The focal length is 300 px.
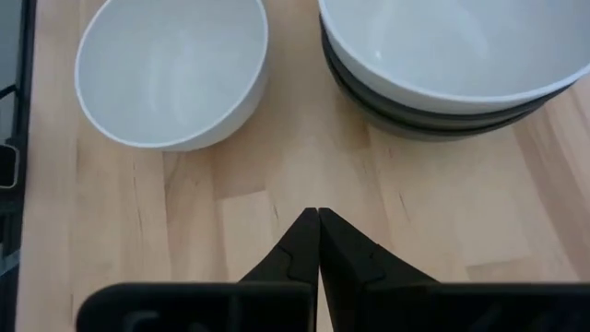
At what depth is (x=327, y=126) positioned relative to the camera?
259 mm

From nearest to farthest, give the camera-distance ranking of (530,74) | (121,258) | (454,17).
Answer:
(530,74) → (454,17) → (121,258)

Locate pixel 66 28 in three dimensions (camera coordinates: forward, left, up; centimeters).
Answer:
(33.8, 25.9, 16.0)

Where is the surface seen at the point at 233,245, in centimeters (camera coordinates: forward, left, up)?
(24.4, 4.8, -6.4)

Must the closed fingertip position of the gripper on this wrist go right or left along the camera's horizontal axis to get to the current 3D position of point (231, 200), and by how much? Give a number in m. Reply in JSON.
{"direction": "left", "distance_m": 0.062}

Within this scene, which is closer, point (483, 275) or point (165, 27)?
point (483, 275)

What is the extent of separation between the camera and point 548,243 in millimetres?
211

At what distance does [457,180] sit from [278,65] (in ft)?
0.607

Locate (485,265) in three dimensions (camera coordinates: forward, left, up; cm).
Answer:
(21.3, -13.9, -7.0)

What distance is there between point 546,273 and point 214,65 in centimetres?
30.5

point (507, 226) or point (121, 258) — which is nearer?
point (507, 226)

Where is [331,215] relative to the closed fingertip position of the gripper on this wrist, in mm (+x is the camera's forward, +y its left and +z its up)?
(-11, -2, 3)

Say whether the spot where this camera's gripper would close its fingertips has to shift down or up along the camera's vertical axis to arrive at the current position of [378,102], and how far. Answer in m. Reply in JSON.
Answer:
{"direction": "up", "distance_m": 0.055}

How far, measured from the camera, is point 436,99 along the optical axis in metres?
0.142

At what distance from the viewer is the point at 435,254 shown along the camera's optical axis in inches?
8.66

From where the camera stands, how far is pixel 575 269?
0.205 m

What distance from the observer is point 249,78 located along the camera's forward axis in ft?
0.842

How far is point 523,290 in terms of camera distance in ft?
0.117

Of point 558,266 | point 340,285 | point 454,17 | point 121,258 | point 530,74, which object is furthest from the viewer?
point 121,258

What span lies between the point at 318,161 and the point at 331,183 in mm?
21

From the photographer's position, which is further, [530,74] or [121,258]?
[121,258]

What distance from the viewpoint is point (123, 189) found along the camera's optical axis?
27.3 cm

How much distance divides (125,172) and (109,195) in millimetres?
25

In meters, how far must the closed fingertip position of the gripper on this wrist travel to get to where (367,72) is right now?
0.082

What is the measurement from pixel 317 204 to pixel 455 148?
0.391 ft

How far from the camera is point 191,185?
10.39 inches

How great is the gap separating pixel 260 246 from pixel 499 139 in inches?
8.19
